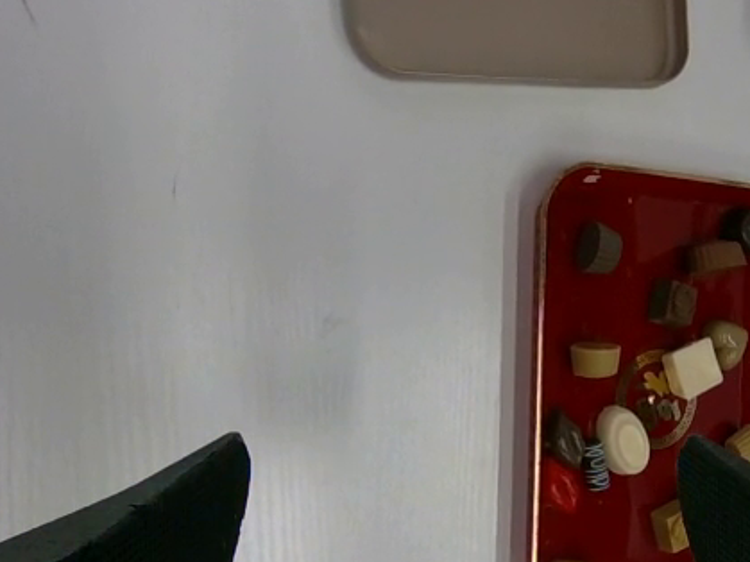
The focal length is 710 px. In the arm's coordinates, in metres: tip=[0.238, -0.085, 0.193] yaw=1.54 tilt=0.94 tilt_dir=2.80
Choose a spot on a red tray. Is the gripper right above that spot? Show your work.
Red tray: at (661, 212)
Going straight down, the gripper lands at: (307, 407)
Error right in the picture ≈ 0.189 m
Error up in the picture ≈ 0.102 m
Picture right, in the arm's axes = (cos(yaw), sin(yaw)) = (cos(1.54), sin(1.54)) = (0.031, 1.000)
Picture up, in the arm's axes = (-sin(yaw), cos(yaw)) = (-1.000, 0.031)
Move = error right * picture right + error up * picture up = 0.189 * (0.031, 1.000) + 0.102 * (-1.000, 0.031) = (-0.096, 0.192) m
Goal = tip + move = (0.238, -0.085) + (-0.096, 0.192) = (0.142, 0.107) m
Length of the move = sqrt((-0.096)^2 + 0.192^2) = 0.215 m
Lined up (within 0.02 m)? 0.215 >= 0.02, so no
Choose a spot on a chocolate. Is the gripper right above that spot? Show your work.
Chocolate: at (673, 299)
Going straight down, the gripper lands at: (307, 407)
Error right in the picture ≈ 0.188 m
Error up in the picture ≈ 0.054 m
Picture right, in the arm's axes = (cos(yaw), sin(yaw)) = (cos(1.54), sin(1.54)) = (0.031, 1.000)
Picture up, in the arm's axes = (-sin(yaw), cos(yaw)) = (-1.000, 0.031)
Move = error right * picture right + error up * picture up = 0.188 * (0.031, 1.000) + 0.054 * (-1.000, 0.031) = (-0.048, 0.190) m
Goal = tip + move = (0.238, -0.085) + (-0.048, 0.190) = (0.190, 0.105) m
Length of the move = sqrt((-0.048)^2 + 0.190^2) = 0.196 m
Lined up (within 0.02 m)? 0.196 >= 0.02, so no
